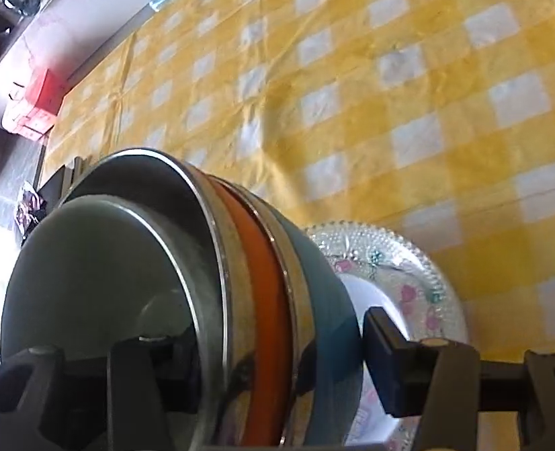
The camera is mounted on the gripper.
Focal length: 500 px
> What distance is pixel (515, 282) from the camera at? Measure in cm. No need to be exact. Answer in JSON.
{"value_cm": 22}
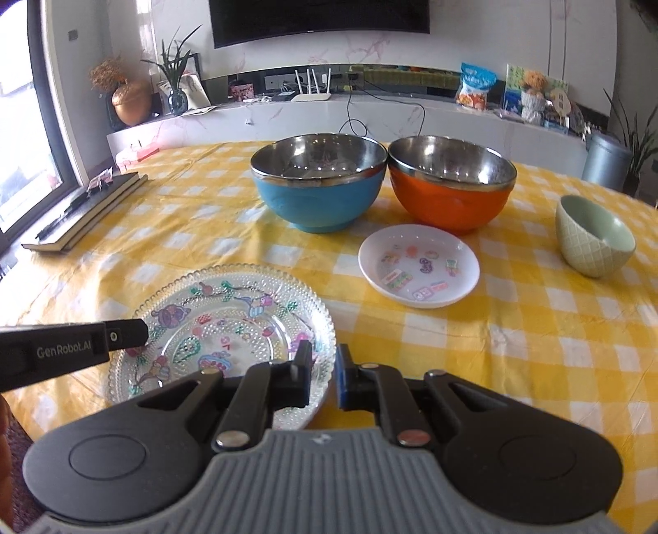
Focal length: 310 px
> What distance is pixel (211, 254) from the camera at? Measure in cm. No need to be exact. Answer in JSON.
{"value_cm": 28}
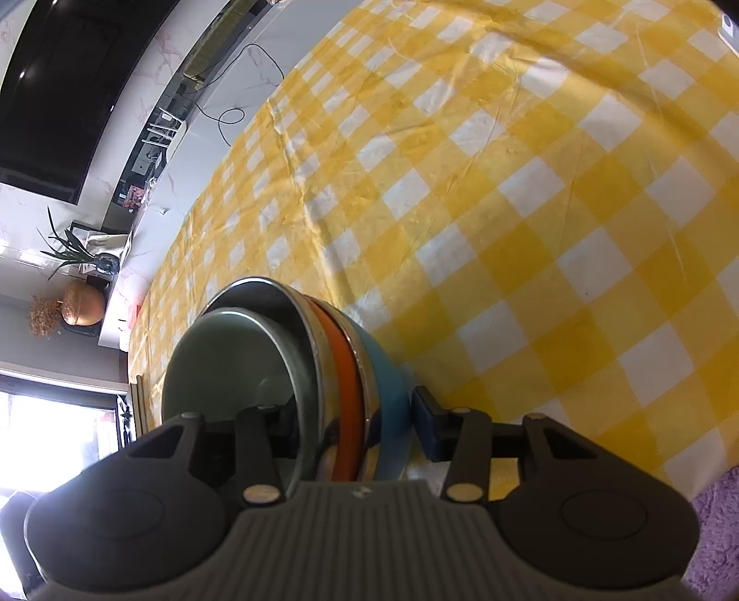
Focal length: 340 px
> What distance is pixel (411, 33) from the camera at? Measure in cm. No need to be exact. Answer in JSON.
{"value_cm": 26}
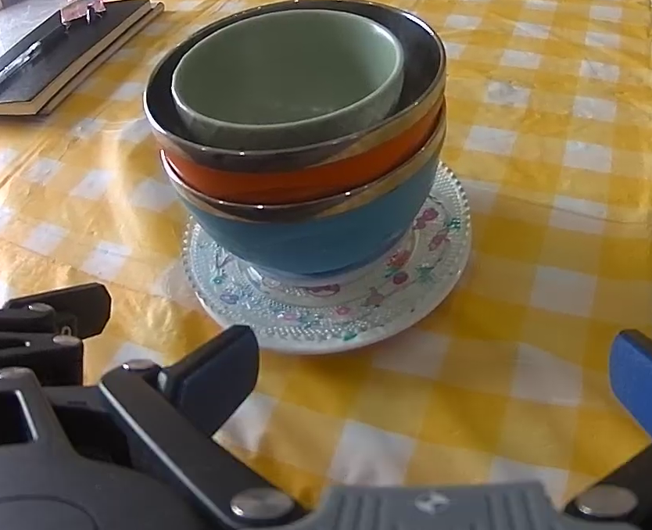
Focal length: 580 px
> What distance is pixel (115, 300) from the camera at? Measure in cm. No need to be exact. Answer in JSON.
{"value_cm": 32}
